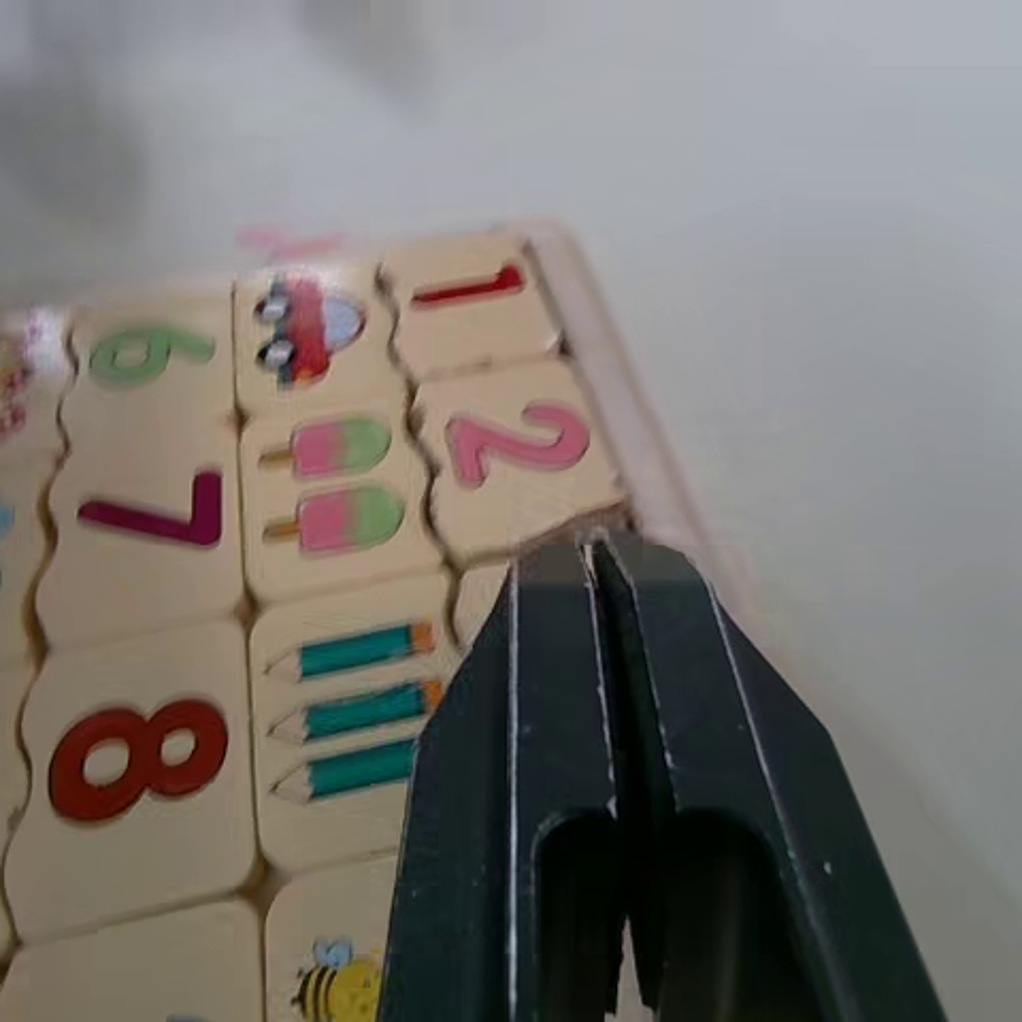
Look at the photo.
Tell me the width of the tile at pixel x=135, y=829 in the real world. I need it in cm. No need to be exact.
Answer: about 3 centimeters
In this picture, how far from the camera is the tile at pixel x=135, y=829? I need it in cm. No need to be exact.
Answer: about 10 centimeters
